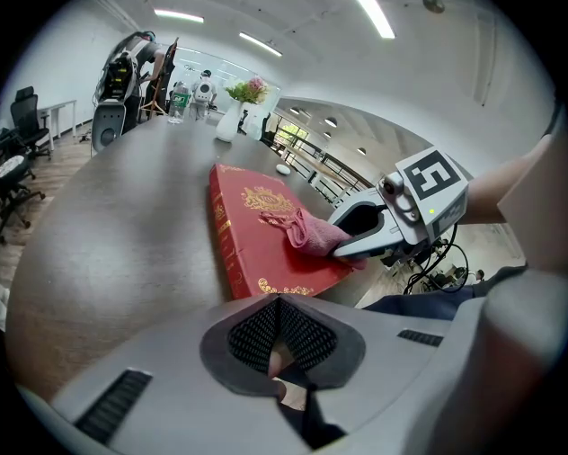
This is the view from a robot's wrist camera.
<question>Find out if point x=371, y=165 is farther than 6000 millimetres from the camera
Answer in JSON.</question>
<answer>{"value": false}</answer>
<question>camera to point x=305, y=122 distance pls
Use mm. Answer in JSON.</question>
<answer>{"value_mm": 4443}</answer>
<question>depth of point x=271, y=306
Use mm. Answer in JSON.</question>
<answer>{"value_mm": 94}</answer>
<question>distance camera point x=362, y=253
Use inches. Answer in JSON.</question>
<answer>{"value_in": 6.2}</answer>
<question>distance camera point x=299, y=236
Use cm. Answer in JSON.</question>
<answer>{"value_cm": 15.7}</answer>
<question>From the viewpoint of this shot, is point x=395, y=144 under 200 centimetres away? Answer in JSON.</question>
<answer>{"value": false}</answer>
